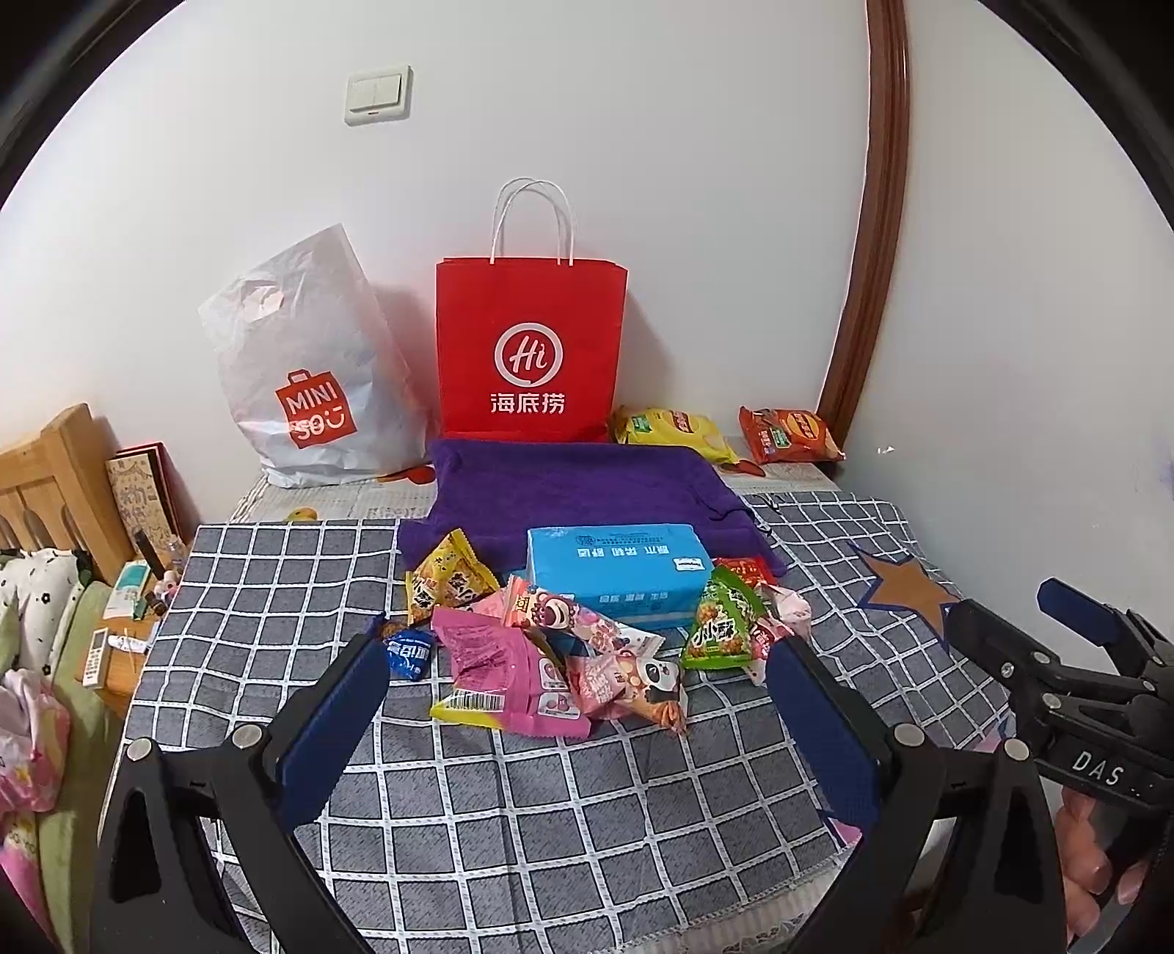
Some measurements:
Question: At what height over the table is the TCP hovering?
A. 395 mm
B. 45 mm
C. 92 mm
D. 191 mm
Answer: D.

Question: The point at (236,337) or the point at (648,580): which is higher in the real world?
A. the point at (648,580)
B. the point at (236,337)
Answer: B.

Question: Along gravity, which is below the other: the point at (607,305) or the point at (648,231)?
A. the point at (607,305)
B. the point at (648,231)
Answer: A.

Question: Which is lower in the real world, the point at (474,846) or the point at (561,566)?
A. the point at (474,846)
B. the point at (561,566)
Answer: A.

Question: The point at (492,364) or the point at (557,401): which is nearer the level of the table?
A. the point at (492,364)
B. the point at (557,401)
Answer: B.

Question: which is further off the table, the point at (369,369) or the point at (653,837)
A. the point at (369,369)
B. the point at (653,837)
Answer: A.

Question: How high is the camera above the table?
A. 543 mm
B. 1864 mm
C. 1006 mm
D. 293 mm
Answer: D.

